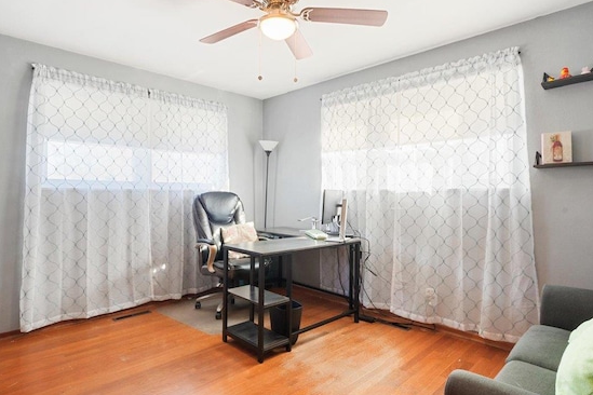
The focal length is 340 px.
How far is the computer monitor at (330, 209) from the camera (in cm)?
357.6
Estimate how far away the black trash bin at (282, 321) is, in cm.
256.8
